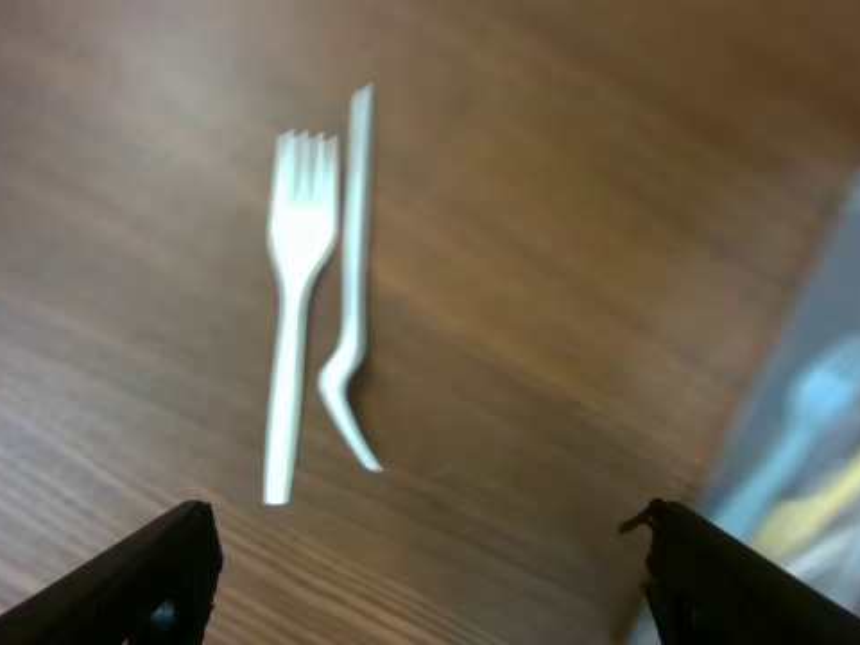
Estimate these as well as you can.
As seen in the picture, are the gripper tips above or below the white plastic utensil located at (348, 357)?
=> In the picture, the gripper tips are below the white plastic utensil located at (348, 357).
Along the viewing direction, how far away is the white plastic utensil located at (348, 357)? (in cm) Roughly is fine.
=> The camera is 27 centimeters from the white plastic utensil located at (348, 357).
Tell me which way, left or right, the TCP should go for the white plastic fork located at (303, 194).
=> Left, judging by the image.
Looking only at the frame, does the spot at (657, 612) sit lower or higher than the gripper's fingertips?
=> The spot at (657, 612) is lower in the frame.
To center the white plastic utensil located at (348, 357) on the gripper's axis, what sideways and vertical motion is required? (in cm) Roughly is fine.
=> The sideways and vertical offset from the gripper's axis to the white plastic utensil located at (348, 357) is 4 centimeters left and 6 centimeters down.
